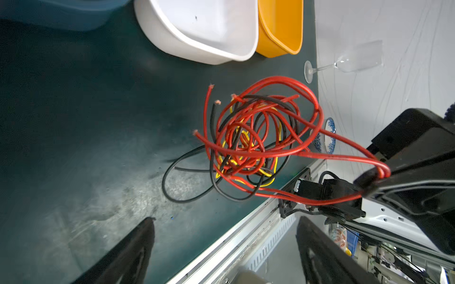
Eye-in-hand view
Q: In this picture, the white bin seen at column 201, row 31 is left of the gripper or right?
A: Left
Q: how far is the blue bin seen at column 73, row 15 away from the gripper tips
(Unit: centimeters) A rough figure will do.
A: 17 cm
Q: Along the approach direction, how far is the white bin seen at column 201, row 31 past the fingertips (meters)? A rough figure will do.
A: 0.23 m
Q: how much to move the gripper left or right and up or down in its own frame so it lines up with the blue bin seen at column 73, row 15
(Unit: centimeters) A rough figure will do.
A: Left 11 cm; up 11 cm
